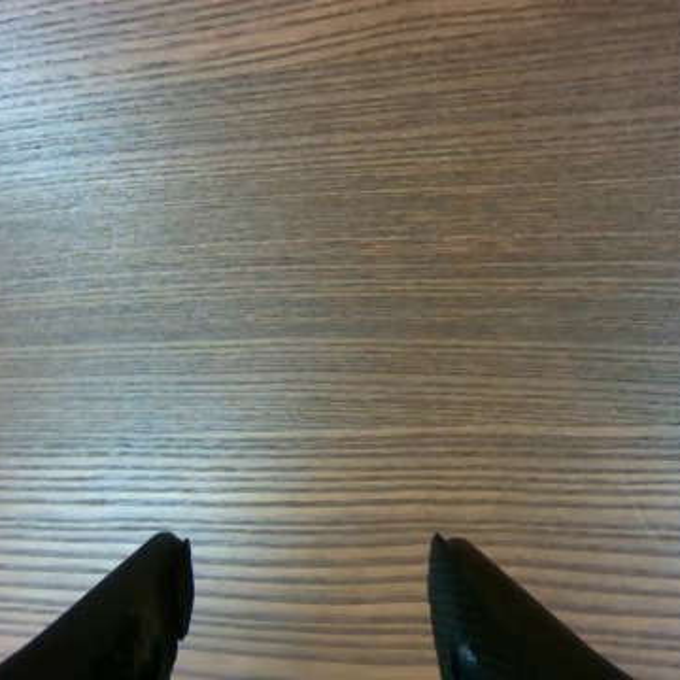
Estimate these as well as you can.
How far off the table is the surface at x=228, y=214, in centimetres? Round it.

0

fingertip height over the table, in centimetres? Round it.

11

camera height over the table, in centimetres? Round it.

19

